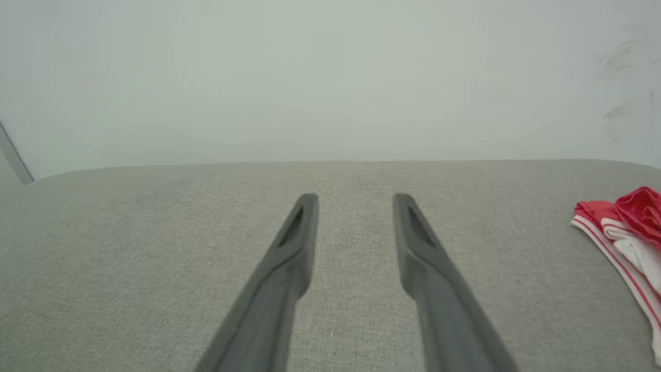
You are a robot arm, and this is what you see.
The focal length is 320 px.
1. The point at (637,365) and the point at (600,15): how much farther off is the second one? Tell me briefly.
By about 287 mm.
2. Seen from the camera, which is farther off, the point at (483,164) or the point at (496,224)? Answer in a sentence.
The farther one is the point at (483,164).
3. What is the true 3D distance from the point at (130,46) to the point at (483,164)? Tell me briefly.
Around 734 mm.
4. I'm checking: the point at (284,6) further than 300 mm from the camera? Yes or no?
Yes.
